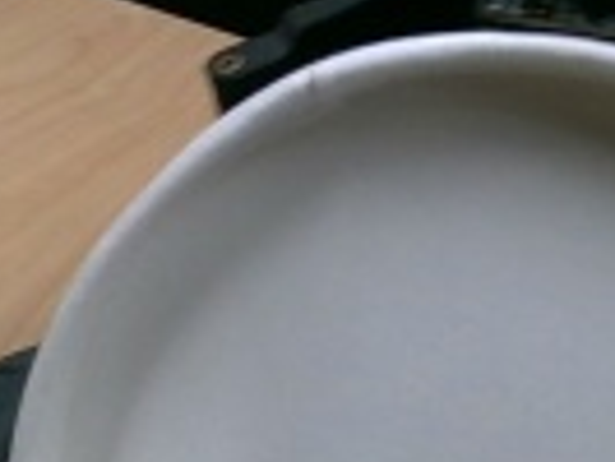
**How far from the camera would you say the spot at column 612, row 390 is (millimeters)?**
71 millimeters

**How far from the camera would you say the spot at column 6, row 247 is (millimeters)?**
381 millimeters

**How far from the camera would you say the spot at column 534, row 210 is (millimeters)?**
72 millimeters

**How far from the camera would you say the spot at column 321, row 228 is (millimeters)?**
73 millimeters

**How far from the camera would you say the spot at column 289, row 219 is (millimeters)?**
73 millimeters

**How far from the camera would you say the spot at column 80, row 348 is (millimeters)?**
71 millimeters

